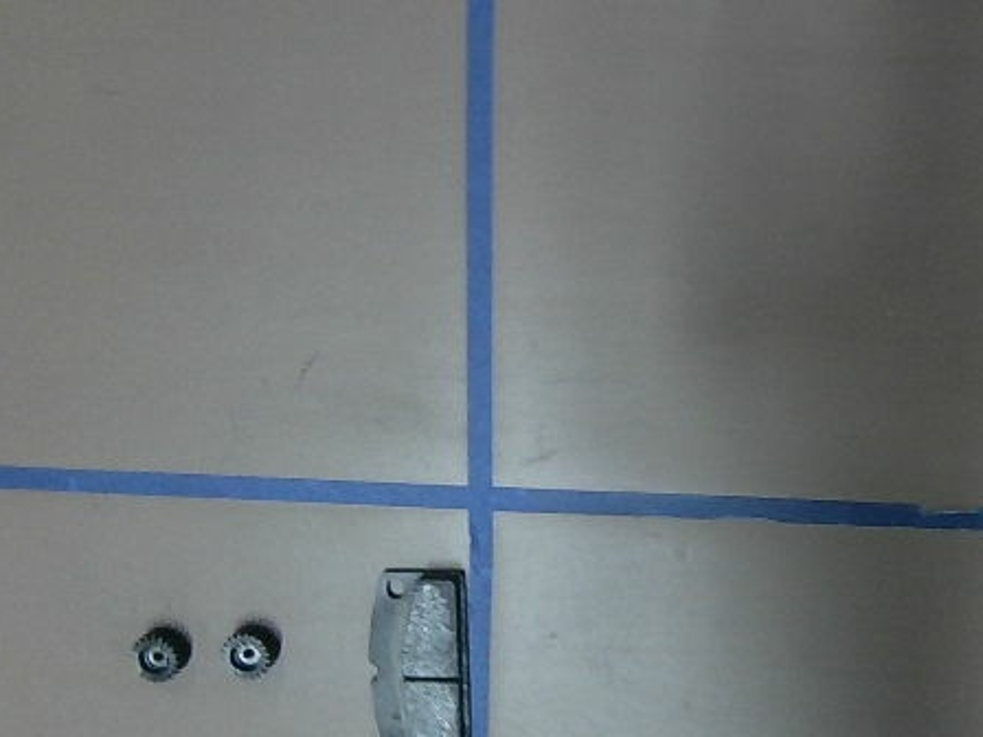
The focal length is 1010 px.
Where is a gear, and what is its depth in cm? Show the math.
Position in the image: (163, 652)
Edges: (162, 626), (162, 681)
Span in pixels = 681 − 626 = 55 px
Actual span ≈ 2.4 cm
Distance from the camera = focal length × actual span / span in pixels = 1010 × 2.4 / 55 = 44.1 cm
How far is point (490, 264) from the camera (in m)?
0.41
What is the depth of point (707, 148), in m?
0.40
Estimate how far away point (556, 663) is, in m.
0.45
